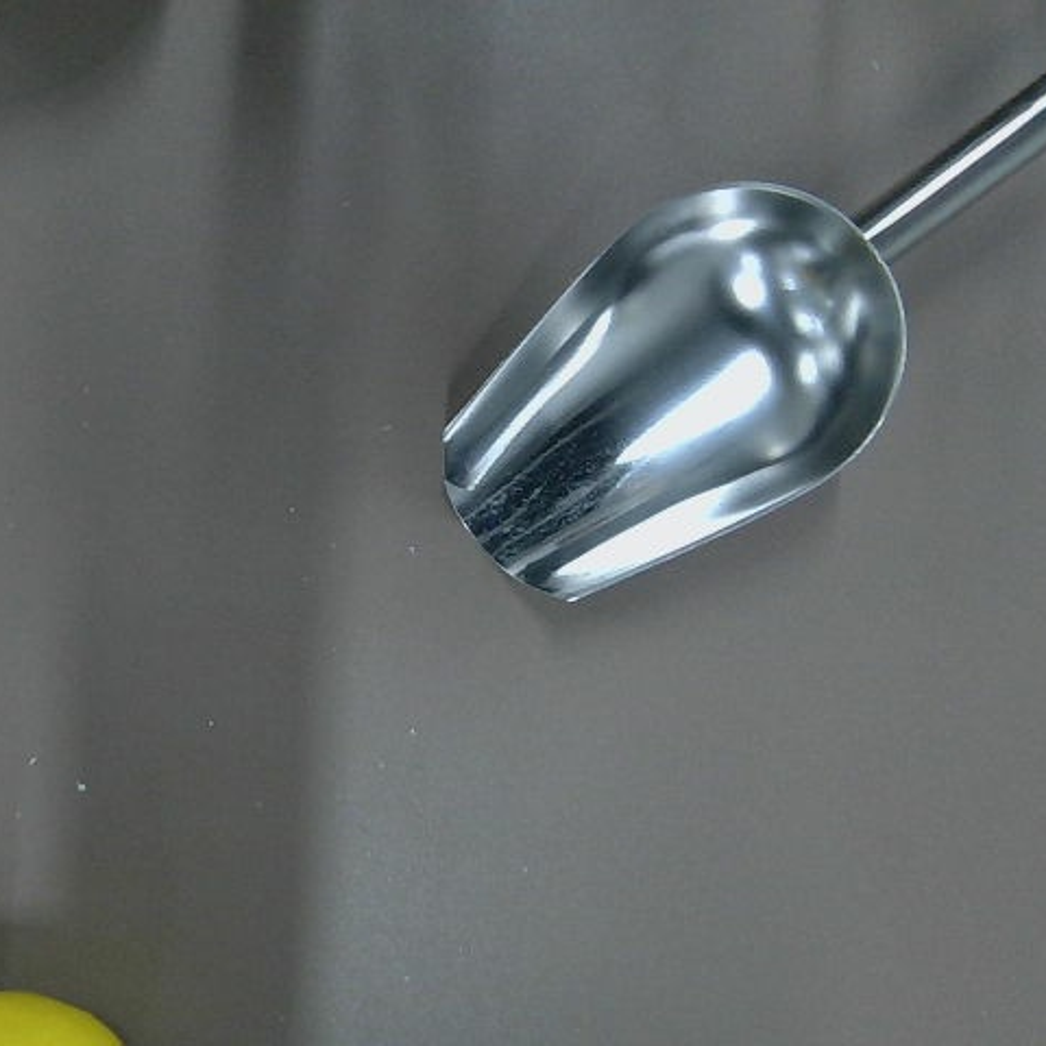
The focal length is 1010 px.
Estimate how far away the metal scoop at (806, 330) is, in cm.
30.3
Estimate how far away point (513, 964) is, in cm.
35.2
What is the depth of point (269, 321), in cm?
34.9
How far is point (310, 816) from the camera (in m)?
0.35
